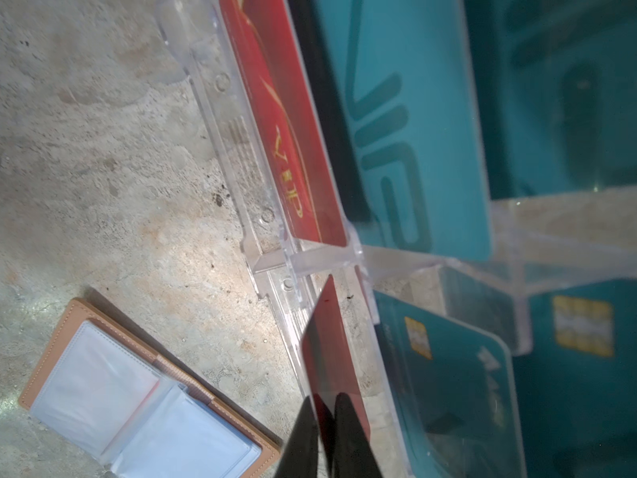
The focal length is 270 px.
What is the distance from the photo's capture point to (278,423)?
17.3 cm

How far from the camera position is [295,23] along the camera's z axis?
7.1 centimetres

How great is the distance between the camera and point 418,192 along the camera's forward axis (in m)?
0.057

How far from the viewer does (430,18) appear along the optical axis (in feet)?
0.147

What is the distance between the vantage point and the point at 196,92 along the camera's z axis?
0.449 feet

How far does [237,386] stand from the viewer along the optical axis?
17.1 cm

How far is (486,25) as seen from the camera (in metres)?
0.048

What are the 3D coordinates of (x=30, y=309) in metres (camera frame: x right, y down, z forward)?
(-0.188, 0.043, 0.174)

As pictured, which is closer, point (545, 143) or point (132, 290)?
point (545, 143)

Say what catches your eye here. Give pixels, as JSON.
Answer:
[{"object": "red credit card", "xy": [333, 343]}]

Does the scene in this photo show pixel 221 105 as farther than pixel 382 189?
Yes

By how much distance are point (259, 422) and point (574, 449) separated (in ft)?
0.555

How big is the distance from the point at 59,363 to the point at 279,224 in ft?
0.556

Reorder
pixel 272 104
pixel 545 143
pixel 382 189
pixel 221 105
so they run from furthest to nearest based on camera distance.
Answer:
1. pixel 221 105
2. pixel 272 104
3. pixel 382 189
4. pixel 545 143

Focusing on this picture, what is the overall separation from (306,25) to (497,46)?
0.044 meters

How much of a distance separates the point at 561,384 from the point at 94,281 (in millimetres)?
220

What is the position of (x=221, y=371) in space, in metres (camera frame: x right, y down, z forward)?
(-0.063, 0.081, 0.170)

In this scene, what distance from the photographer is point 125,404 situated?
173 mm
